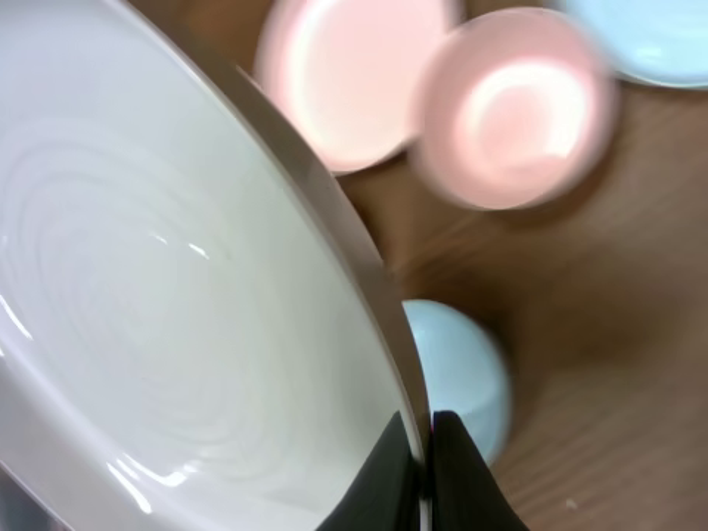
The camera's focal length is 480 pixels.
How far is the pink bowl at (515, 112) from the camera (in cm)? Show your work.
Actual size: about 12.4 cm
Edges: (419, 97), (611, 121)
Apparent size = sqrt((611 - 419)^2 + (121 - 97)^2) = 193 px
Depth = focal length * actual size / apparent size = 480 * 12.4 / 193 = 30.8 cm
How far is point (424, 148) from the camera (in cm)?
32.4
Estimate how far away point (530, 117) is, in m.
0.317
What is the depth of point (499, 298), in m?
0.331
